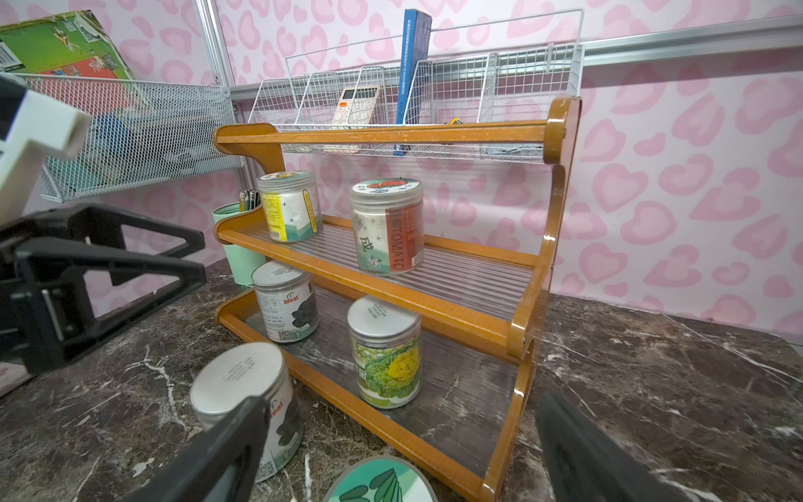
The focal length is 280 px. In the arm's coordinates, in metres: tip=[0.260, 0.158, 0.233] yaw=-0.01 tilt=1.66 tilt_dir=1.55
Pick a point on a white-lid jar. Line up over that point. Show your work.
White-lid jar: at (383, 326)
Spot straight below the gripper: below the picture
Gap right in the picture ≈ -0.024 m
Gap up in the picture ≈ 0.184 m
Picture right, in the arm's axes = (cos(yaw), sin(yaw)) = (cos(-0.01), sin(-0.01)) = (1.000, -0.010)
Picture up, in the arm's axes = (-sin(yaw), cos(yaw)) = (0.010, 1.000)
Move = gap right × picture right + gap up × picture up = -0.024 × (1.000, -0.010) + 0.184 × (0.010, 1.000) = (-0.022, 0.184) m
Target = tip + move = (0.260, 0.158) + (-0.022, 0.184) = (0.238, 0.342) m
Length of the move = √((-0.022)² + 0.184²) = 0.185 m
Lined up already (within 0.02 m)? 0.185 ≥ 0.02, so no
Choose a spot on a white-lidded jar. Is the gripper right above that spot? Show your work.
White-lidded jar: at (282, 285)
Spot straight below the gripper: below the picture
Gap right in the picture ≈ -0.175 m
Gap up in the picture ≈ 0.289 m
Picture right, in the arm's axes = (cos(yaw), sin(yaw)) = (cos(-0.01), sin(-0.01)) = (1.000, -0.010)
Picture up, in the arm's axes = (-sin(yaw), cos(yaw)) = (0.010, 1.000)
Move = gap right × picture right + gap up × picture up = -0.175 × (1.000, -0.010) + 0.289 × (0.010, 1.000) = (-0.172, 0.291) m
Target = tip + move = (0.260, 0.158) + (-0.172, 0.291) = (0.088, 0.449) m
Length of the move = √((-0.172)² + 0.291²) = 0.338 m
Lined up (within 0.02 m)? 0.338 ≥ 0.02, so no
